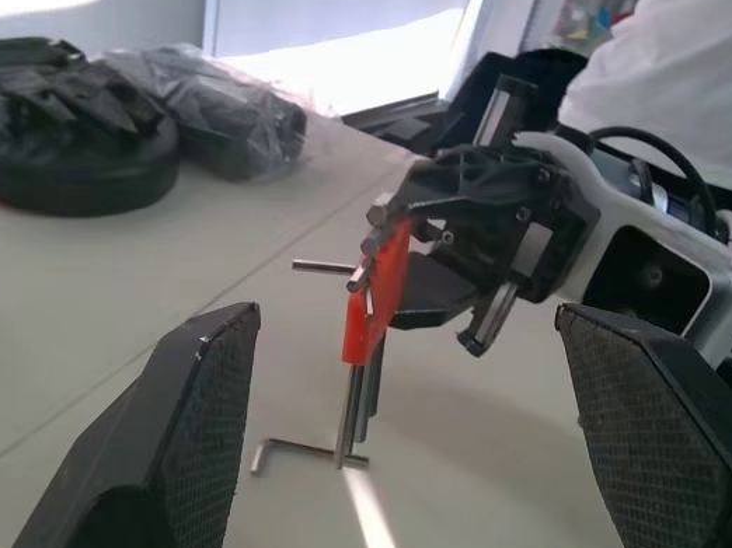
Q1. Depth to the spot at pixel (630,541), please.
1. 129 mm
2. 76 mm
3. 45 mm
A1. 2.

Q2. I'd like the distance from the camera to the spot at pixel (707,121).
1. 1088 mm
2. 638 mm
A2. 2.

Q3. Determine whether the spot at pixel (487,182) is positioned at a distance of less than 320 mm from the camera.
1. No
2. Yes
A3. 2.

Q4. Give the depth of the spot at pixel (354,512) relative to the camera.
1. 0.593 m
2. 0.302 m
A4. 2.

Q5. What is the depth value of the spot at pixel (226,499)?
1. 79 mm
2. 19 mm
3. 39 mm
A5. 1.

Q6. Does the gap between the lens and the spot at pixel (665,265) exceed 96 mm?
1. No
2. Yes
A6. 2.

